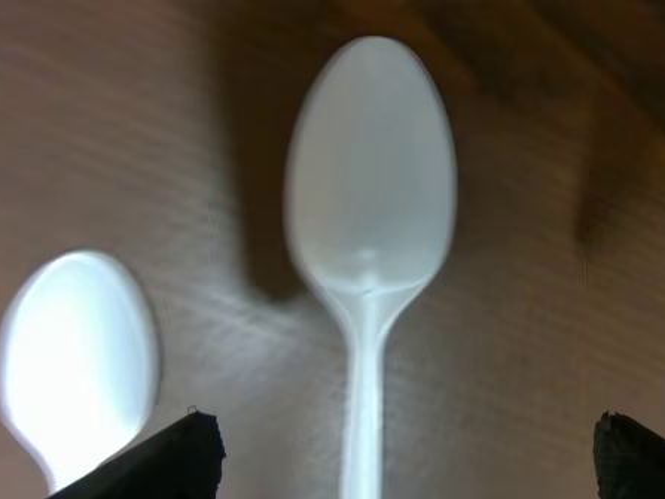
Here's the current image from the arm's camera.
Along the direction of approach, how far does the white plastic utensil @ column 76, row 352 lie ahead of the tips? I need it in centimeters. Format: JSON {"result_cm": 3.1}
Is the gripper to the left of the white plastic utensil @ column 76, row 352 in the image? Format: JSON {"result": false}
